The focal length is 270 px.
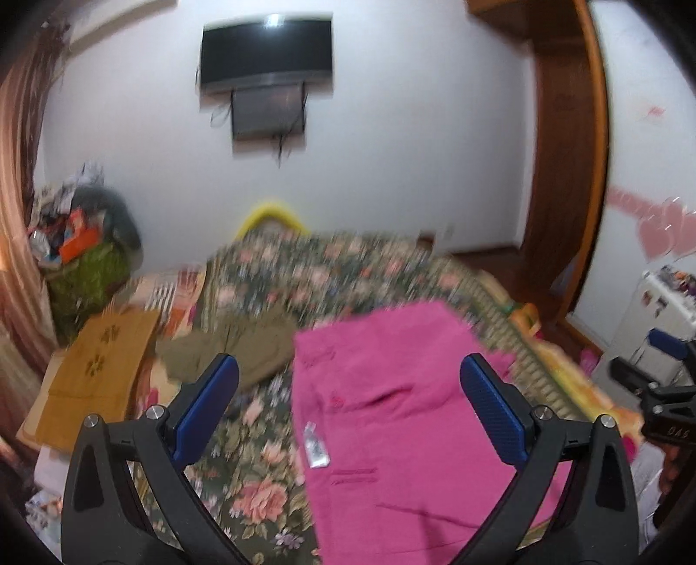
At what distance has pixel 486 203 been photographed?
190.1 cm

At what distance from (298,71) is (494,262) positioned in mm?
2009

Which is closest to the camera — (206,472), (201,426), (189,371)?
(201,426)

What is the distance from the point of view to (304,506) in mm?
192

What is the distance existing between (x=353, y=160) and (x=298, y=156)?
1.067ft

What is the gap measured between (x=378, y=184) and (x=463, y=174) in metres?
0.678

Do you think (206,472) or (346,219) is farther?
(346,219)

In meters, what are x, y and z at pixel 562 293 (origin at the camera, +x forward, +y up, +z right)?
(1.394, -0.089, 1.447)

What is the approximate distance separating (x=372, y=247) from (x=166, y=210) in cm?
129.3

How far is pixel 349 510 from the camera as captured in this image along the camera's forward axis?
0.179 m

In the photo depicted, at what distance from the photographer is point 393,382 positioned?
364mm

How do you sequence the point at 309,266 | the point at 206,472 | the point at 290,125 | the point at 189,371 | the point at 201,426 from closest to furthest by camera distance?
1. the point at 201,426
2. the point at 206,472
3. the point at 189,371
4. the point at 309,266
5. the point at 290,125

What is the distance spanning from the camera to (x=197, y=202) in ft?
4.348

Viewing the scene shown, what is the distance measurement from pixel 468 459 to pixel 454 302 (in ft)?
1.215

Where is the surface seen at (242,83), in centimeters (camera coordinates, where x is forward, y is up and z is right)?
(104.0, 103.5, -56.9)

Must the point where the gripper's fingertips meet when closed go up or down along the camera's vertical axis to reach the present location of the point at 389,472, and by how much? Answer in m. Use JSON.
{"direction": "down", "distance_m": 0.167}

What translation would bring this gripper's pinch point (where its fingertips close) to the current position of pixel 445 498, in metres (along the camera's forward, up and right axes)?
(0.060, -0.188, 0.097)

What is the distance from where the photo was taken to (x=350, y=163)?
1.490 m

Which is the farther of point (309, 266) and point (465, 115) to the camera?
point (465, 115)

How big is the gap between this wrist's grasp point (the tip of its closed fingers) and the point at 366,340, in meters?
0.320

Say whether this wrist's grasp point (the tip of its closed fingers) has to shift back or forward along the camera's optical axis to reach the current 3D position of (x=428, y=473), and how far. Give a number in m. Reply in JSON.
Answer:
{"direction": "forward", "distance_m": 0.093}

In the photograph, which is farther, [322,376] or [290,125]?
[290,125]

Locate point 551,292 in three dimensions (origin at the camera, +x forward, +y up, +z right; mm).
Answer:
(1538, -92, 1467)

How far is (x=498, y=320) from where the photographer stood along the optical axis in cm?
50.6

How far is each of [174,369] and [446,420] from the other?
1.597 ft

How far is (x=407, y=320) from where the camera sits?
482 mm

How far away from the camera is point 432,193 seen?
1.729 meters
